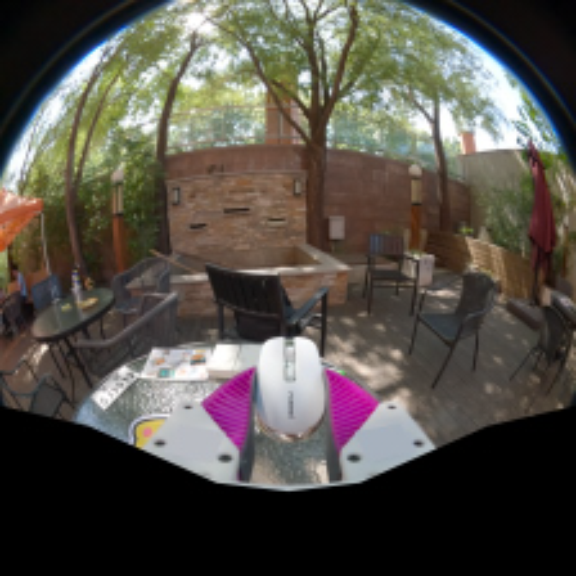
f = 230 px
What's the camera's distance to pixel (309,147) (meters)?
It's 3.546 m away.
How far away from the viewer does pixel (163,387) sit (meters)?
0.472 m from the camera.
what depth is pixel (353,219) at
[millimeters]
4493 mm, roughly.
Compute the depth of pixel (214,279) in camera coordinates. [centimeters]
116.9 cm, roughly.
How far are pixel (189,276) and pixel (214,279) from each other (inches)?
About 54.7 in apart.
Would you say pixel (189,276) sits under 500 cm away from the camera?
yes
